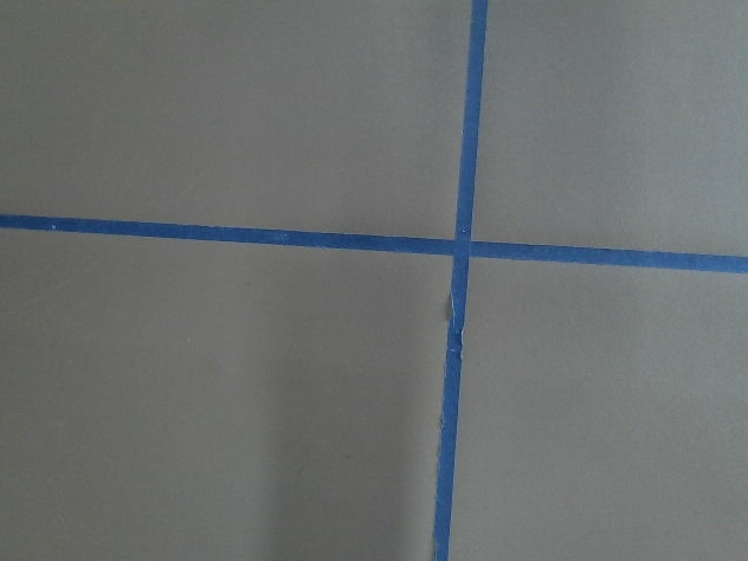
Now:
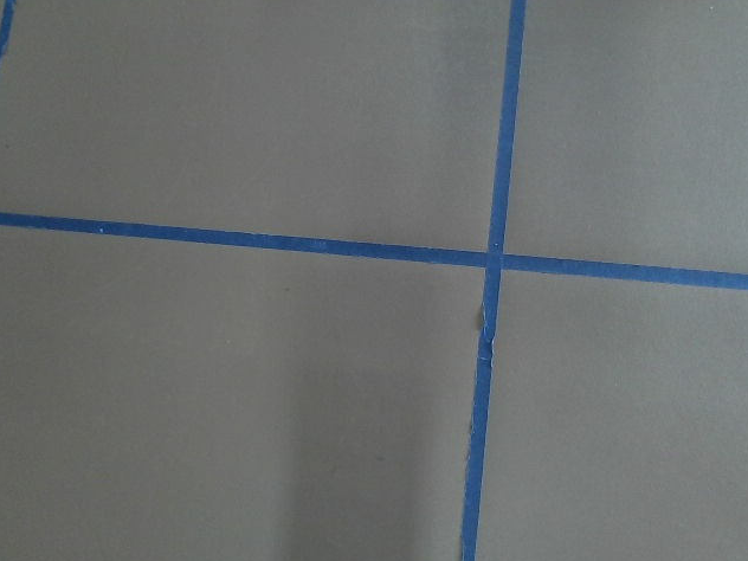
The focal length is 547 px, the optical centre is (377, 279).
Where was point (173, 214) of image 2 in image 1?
[127, 208]
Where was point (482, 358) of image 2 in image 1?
[451, 349]
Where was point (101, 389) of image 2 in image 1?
[58, 393]
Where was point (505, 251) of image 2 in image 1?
[473, 238]
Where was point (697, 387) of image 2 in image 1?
[673, 374]
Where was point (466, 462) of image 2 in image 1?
[437, 457]
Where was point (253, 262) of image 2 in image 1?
[212, 256]
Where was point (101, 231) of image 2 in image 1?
[53, 228]
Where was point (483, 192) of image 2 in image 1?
[449, 176]
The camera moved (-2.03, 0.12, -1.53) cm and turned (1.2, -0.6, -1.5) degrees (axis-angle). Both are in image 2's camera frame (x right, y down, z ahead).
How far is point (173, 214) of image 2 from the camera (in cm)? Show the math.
Match in image 1: (127, 208)
Lens distortion: small
Corrected for the turn = (127, 208) rotated by (-1.2, 0.6, 1.5) degrees = (136, 214)
Shift in x = 136 - 173 = -37 px
Pixels from centre = 136 - 377 = -241 px
Depth = (focal length * move right - pixels from centre * move ahead) / shift = (547 * (-2.03) - (-241) * (-1.53)) / (-37) = (-1110.41 - 368.73) / (-37) = -1479.14 / (-37) = 40.0 cm
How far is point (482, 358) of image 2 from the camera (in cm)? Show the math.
Match in image 1: (451, 349)
Lens distortion: small
Corrected for the turn = (451, 349) rotated by (-1.2, 0.6, 1.5) degrees = (455, 363)
Shift in x = 455 - 482 = -27 px
Pixels from centre = 455 - 377 = 78 px
Depth = (focal length * move right - pixels from centre * move ahead) / shift = (547 * (-2.03) - 78 * (-1.53)) / (-27) = (-1110.41 - (-119.34)) / (-27) = -991.07 / (-27) = 36.7 cm
